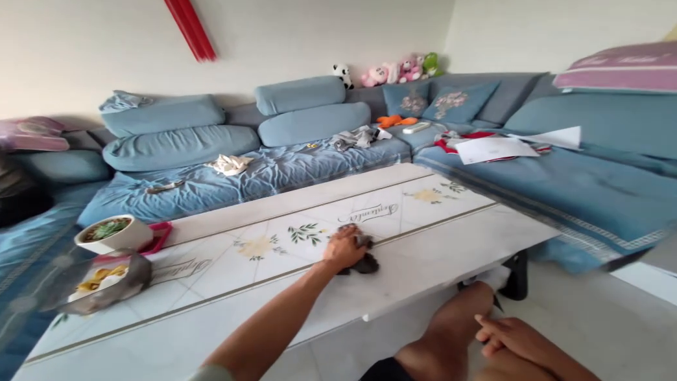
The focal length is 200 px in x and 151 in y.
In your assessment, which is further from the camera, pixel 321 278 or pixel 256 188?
pixel 256 188

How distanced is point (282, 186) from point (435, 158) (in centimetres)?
89.6

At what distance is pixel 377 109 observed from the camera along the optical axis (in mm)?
1735

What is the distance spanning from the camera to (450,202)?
27.07 inches

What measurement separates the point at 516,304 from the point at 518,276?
0.122 m

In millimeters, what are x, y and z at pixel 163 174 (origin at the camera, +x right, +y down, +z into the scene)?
(-1103, -128, 1238)

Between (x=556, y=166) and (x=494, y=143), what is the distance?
27.9 cm

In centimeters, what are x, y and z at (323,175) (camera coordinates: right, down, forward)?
(-8.8, -10.8, 116.4)

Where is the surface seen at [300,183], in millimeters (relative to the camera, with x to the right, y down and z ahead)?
(-217, -48, 1141)

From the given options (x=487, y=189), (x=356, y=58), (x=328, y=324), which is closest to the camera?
(x=328, y=324)

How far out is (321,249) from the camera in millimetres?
533

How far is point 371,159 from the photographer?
123.4cm

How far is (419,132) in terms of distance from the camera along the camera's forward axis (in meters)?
1.413

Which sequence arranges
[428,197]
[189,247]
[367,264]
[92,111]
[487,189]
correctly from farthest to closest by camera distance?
[92,111]
[487,189]
[428,197]
[189,247]
[367,264]

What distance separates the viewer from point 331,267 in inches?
16.62

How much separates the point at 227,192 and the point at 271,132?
0.736 meters

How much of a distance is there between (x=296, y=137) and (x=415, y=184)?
42.48 inches

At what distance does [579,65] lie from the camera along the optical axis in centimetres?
102.3

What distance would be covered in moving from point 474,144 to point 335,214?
94.3cm

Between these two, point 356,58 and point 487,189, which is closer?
point 487,189

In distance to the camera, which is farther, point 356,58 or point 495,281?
point 356,58

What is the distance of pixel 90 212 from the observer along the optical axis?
928 mm

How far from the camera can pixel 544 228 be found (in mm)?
544
